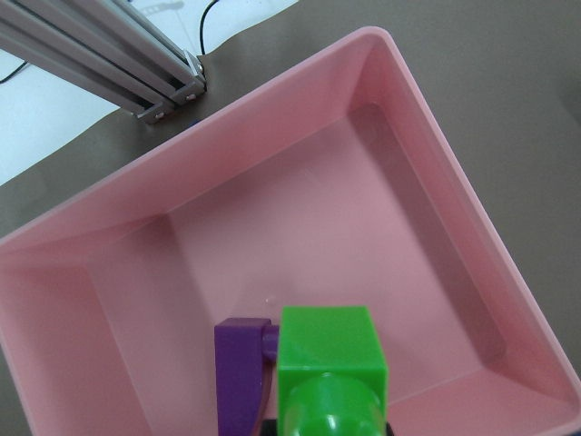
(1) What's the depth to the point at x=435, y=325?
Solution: 321 mm
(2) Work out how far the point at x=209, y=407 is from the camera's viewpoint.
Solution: 360 mm
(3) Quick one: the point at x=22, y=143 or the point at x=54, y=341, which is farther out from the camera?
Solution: the point at x=22, y=143
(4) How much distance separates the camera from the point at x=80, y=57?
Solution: 263 mm
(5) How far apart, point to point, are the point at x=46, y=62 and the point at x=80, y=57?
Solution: 19 mm
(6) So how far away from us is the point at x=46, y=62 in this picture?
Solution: 255 mm
